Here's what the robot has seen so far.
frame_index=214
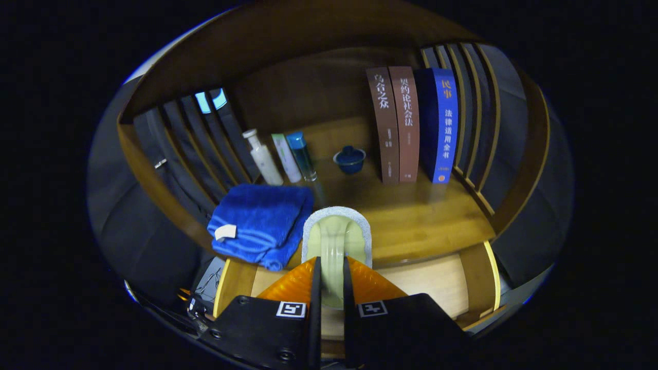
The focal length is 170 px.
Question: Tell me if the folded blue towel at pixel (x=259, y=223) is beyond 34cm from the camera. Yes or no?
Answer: no

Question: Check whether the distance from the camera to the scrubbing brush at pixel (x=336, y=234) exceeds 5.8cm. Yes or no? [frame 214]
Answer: yes

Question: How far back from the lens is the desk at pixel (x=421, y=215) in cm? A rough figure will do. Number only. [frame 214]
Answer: 26

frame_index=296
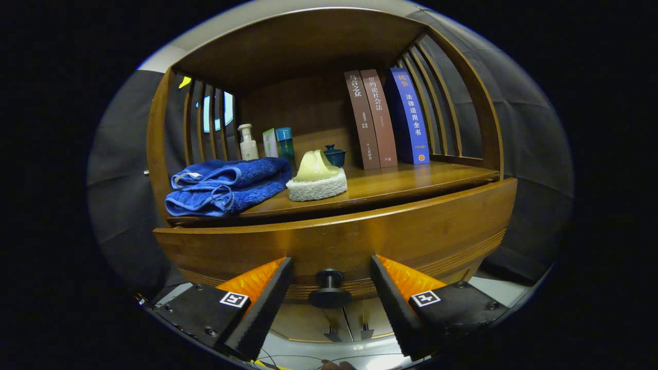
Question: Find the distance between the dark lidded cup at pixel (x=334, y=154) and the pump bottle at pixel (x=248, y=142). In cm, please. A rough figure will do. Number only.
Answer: 22

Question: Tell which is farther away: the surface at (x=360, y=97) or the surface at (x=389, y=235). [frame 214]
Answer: surface at (x=360, y=97)

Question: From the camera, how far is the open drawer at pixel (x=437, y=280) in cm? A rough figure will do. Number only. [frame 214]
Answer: 25

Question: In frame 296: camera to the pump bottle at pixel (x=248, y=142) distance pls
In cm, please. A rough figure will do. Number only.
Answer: 37

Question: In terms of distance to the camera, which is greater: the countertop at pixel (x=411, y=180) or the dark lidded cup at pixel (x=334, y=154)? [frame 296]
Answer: dark lidded cup

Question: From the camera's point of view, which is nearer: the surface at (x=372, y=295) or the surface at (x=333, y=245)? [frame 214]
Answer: surface at (x=372, y=295)

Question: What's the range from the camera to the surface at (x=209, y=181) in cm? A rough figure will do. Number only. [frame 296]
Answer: 18

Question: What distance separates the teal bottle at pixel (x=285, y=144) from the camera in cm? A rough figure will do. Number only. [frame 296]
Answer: 37

